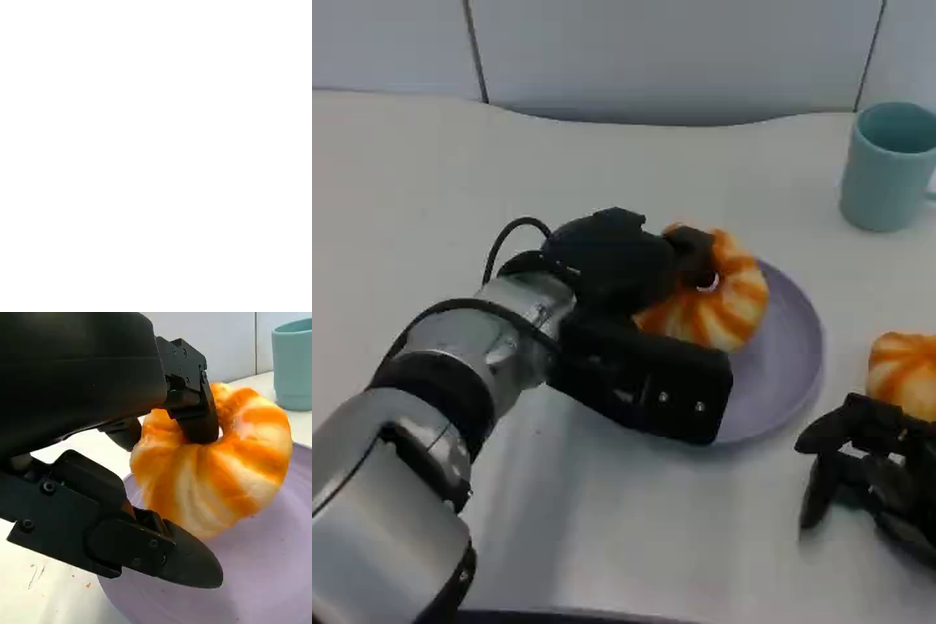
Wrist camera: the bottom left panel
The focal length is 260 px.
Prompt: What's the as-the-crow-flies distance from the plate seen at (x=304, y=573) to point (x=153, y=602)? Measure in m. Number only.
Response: 0.095

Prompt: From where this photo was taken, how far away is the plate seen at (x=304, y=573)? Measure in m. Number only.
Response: 0.151

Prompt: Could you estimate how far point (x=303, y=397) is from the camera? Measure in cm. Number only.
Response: 30.6

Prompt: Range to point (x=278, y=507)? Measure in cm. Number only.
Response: 19.9

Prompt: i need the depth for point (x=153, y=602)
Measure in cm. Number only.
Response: 15.7

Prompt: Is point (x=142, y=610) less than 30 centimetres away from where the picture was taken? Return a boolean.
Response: True

